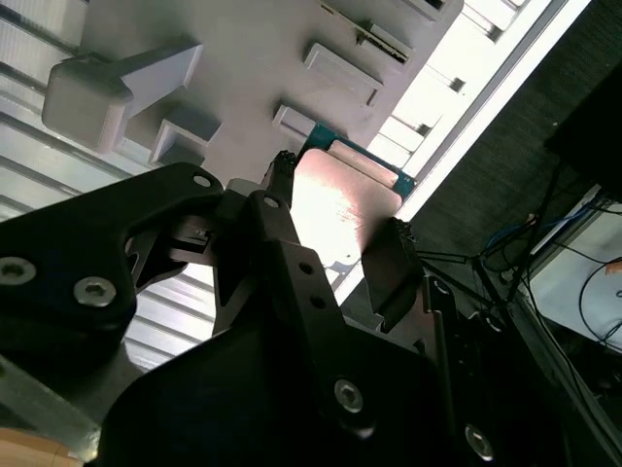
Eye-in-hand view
**Please report the distance between the lens and the spot at pixel 442,172. [inches]**
12.6

**Looking at this photo, is the spot at pixel 184,251 farther from the camera than the spot at pixel 150,27?**
no

**Report the depth value at the spot at pixel 234,370. [inches]**
2.6

**distance from camera to the spot at pixel 141,45? [inches]**
10.6

**Which of these two is further from the camera: the spot at pixel 621,283, the spot at pixel 202,186?**
spot at pixel 621,283

**Could you tell me how far apart the spot at pixel 202,186 and the spot at pixel 234,370 really are? [inches]**
2.1

